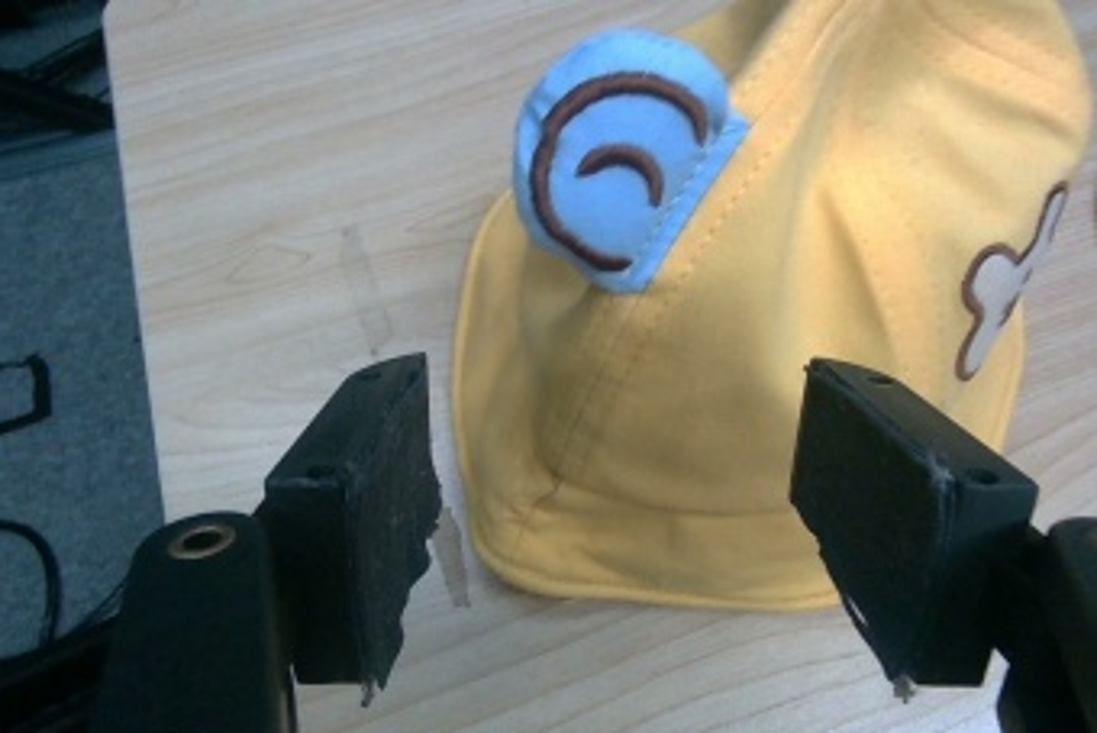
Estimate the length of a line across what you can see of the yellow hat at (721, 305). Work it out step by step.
True size ≈ 16.7 cm
Endpoints: (462, 305), (1014, 305)
Apparent size = 1014 − 462 = 552 px
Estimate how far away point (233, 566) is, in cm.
6.5
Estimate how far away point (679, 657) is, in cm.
19.9
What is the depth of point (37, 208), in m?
1.07
